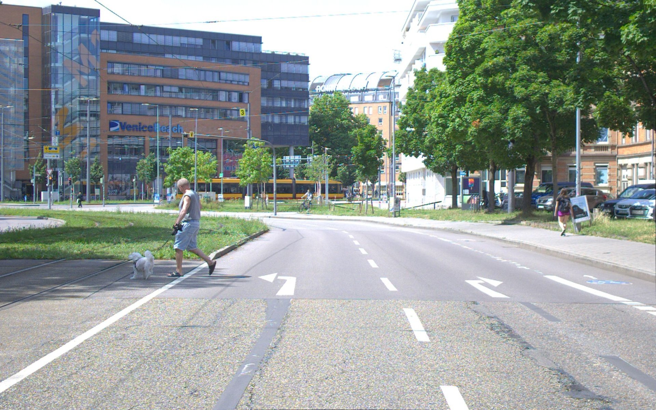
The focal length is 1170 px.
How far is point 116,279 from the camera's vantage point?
1938 centimetres

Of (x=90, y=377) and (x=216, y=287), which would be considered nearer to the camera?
(x=90, y=377)

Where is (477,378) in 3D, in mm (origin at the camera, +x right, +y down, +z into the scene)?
(1261, 1466, 9730)

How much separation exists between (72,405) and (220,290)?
8.98 metres

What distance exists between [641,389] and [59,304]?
8.37 m

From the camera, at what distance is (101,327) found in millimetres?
12920

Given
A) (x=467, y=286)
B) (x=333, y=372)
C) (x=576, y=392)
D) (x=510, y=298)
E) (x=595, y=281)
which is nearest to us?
(x=576, y=392)

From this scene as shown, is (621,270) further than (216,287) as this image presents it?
Yes

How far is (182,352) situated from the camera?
36.4 ft

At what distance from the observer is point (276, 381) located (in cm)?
953

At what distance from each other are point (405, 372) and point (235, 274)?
10718mm

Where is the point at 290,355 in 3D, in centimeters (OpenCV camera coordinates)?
(-33, 143, 1091)

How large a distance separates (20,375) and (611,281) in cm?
1394

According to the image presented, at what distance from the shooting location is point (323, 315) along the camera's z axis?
14.2 m

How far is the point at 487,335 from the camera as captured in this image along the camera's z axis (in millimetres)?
12541

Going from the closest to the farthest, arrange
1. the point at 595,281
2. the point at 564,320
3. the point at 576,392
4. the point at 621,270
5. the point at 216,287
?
the point at 576,392, the point at 564,320, the point at 216,287, the point at 595,281, the point at 621,270

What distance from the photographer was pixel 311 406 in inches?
332

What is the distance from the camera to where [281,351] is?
36.9 ft

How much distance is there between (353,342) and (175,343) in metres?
1.79

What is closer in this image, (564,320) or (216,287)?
(564,320)

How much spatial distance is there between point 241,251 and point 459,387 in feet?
61.8

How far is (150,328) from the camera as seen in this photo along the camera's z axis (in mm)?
12880

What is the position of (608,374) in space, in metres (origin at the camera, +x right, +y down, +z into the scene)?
(2.46, 1.50, 10.19)
